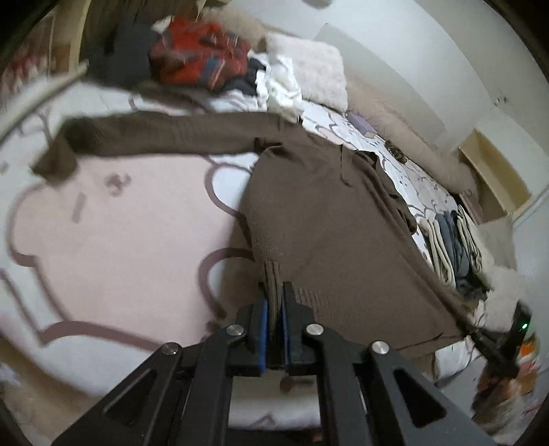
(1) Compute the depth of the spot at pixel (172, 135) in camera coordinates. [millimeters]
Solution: approximately 266 mm
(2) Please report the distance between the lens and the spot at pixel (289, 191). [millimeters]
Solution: approximately 292 mm
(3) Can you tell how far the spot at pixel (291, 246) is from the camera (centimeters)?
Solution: approximately 22.8 cm
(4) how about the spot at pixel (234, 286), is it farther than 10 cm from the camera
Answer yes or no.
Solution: yes
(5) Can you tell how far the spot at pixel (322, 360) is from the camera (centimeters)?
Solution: approximately 6.4 cm
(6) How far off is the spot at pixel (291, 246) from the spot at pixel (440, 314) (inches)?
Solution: approximately 12.9 in
